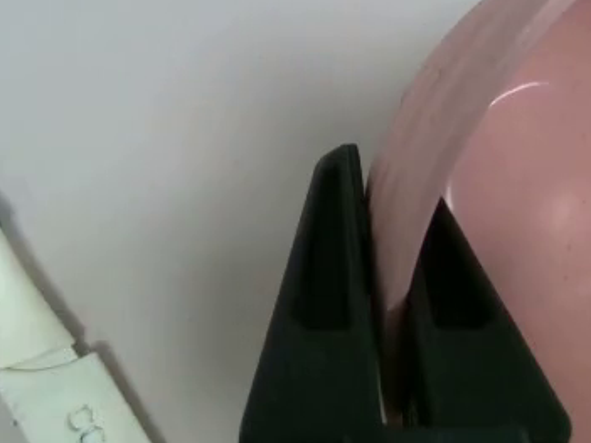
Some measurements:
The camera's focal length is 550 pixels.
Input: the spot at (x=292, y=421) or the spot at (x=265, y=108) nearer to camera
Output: The spot at (x=292, y=421).
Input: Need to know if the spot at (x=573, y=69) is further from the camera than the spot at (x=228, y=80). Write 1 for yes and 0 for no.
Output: 0
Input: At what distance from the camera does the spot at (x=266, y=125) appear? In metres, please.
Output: 0.224m.
